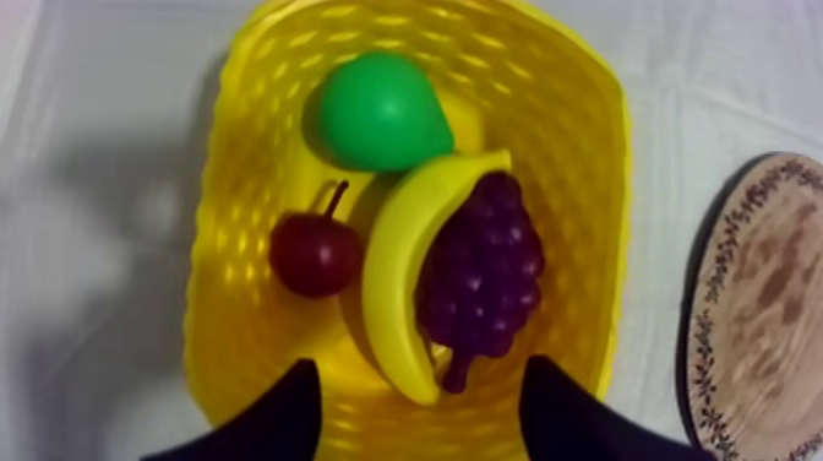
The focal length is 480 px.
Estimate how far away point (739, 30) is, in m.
0.353
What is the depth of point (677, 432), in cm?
32.4
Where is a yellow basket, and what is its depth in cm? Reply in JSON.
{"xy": [576, 184], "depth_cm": 24.2}
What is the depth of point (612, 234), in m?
0.214
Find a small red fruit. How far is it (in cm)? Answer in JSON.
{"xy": [315, 254], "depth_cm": 25.4}
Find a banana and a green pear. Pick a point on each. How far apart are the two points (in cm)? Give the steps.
Banana: pixel (398, 270), depth ≈ 25.7 cm
Green pear: pixel (379, 114), depth ≈ 25.0 cm
Offset across the image ≈ 8.5 cm
Depth offset = 25.7 - 25.0 = 0.7 cm
Straight-line distance = √(offset across the image² + depth offset²) = √(8.5² + 0.7²) = 8.5 cm
